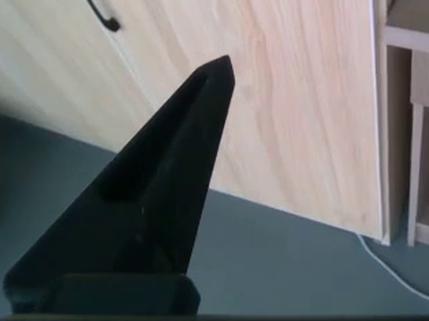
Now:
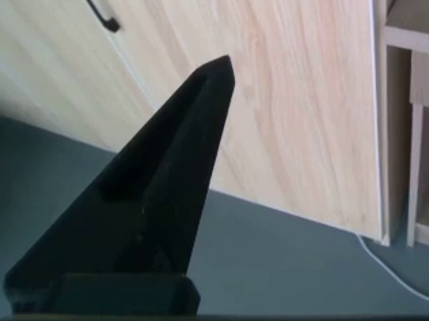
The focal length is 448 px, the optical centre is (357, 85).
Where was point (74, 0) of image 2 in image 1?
[74, 0]
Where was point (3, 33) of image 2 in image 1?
[4, 33]
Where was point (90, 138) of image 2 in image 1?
[91, 137]
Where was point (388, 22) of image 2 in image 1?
[388, 22]
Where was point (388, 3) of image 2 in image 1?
[388, 3]
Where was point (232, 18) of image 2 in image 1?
[233, 18]
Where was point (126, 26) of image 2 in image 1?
[126, 26]
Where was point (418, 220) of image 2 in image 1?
[419, 220]
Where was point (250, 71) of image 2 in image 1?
[250, 71]
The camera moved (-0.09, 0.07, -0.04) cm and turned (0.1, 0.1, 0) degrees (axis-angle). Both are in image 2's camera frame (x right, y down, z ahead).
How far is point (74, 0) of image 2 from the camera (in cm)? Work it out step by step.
Match in image 1: (74, 0)
Lens distortion: too large to triangulate
Depth ≈ 60.7 cm
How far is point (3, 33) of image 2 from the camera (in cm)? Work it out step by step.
Match in image 1: (4, 33)
Lens distortion: too large to triangulate
Depth ≈ 74.4 cm
